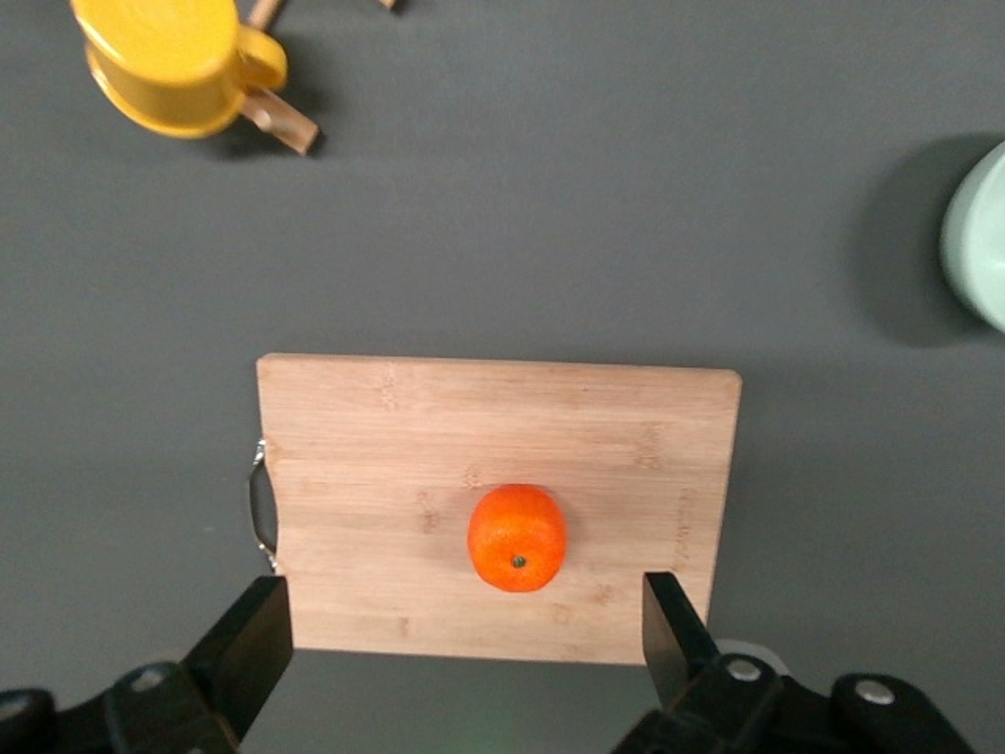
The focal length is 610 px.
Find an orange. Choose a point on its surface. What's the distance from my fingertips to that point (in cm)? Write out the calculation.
Where the fingertips would meet: at (469, 613), depth: about 16.4 cm
Orange: at (518, 525), depth: about 39.0 cm
Forward = object depth - fingertip depth = 39.0 - 16.4 = 22.6 cm
Right of the fingertips: about 1.8 cm
Down from the fingertips: about 2.9 cm
Straight-line distance = sqrt(forward^2 + right^2 + down^2) = sqrt(22.6^2 + 1.8^2 + 2.9^2) = 22.9 cm
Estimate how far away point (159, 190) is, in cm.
39.7
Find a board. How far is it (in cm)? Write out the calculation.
Location: (385, 448)
Edges: (276, 500), (722, 518)
Size in pixels = sqrt((722 - 276)^2 + (518 - 500)^2) = 446 px
Real size: about 32.6 cm
Depth = focal length * real size / size in pixels = 610 * 32.6 / 446 = 44.6 cm
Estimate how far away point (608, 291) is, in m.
0.41
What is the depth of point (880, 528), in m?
0.45
